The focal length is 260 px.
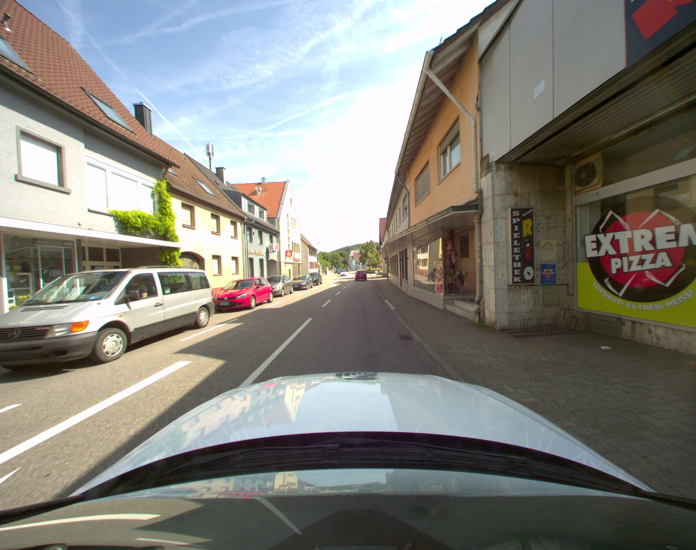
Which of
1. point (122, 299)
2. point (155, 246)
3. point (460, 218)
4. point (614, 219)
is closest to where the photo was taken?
point (614, 219)

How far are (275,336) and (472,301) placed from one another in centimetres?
508

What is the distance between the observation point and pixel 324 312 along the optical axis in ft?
32.9

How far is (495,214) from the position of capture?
607 cm

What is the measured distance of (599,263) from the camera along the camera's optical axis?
4735mm

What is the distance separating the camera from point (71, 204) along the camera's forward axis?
337 inches

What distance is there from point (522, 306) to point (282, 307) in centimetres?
905

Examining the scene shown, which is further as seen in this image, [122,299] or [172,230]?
[172,230]

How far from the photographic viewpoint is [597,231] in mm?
4845

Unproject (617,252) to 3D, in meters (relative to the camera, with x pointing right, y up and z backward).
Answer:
(4.59, 0.36, -4.51)

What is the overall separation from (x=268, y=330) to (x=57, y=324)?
3835 millimetres

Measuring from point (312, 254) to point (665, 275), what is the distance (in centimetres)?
5322

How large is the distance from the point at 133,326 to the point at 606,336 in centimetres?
916

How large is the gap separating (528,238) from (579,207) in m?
1.38

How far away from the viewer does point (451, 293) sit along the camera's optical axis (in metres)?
9.49

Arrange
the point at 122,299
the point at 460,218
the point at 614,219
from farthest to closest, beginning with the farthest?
1. the point at 460,218
2. the point at 122,299
3. the point at 614,219

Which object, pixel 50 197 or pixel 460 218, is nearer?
pixel 460 218

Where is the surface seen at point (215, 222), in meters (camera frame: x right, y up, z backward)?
(-9.19, 3.34, -17.41)

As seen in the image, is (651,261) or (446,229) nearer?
(651,261)

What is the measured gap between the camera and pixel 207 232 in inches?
632

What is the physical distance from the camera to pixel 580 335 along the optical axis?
4.77 metres

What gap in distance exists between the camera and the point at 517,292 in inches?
244

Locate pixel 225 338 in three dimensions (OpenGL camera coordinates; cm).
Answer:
(-300, -151, -612)
